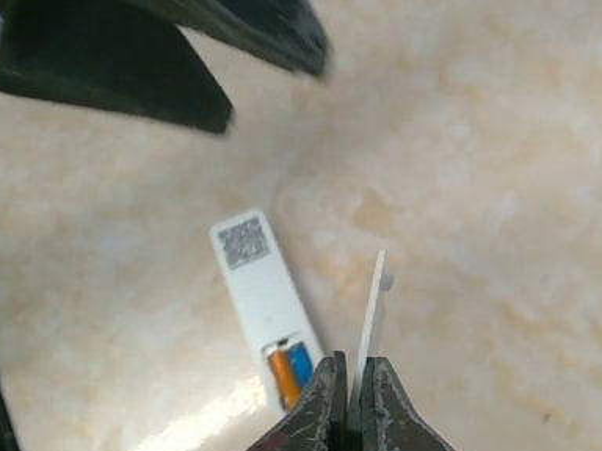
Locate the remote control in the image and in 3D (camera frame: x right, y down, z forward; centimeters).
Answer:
(264, 299), at (-1.9, 4.2, 37.9)

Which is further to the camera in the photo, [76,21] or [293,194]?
[293,194]

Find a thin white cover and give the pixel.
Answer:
[372, 309]

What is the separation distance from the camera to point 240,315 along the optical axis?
376 millimetres

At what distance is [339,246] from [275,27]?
0.236m

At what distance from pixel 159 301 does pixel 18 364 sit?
0.297ft

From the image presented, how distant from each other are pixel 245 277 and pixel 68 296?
0.402 feet

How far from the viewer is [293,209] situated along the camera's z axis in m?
0.433

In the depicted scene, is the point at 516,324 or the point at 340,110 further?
the point at 340,110

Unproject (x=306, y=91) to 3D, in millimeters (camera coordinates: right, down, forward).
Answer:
(5, -93, 485)

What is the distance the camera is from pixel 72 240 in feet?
1.503

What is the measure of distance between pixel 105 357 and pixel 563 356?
26.0cm

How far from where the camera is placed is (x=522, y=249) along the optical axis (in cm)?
38.2

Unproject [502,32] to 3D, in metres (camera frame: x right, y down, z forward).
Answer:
(0.143, -0.136, 0.476)

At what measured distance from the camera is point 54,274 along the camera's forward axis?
17.60 inches

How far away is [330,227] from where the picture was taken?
420 millimetres

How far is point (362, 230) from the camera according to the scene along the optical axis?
0.413 metres

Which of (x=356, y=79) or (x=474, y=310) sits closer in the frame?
(x=474, y=310)

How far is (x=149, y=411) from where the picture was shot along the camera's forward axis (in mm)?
381
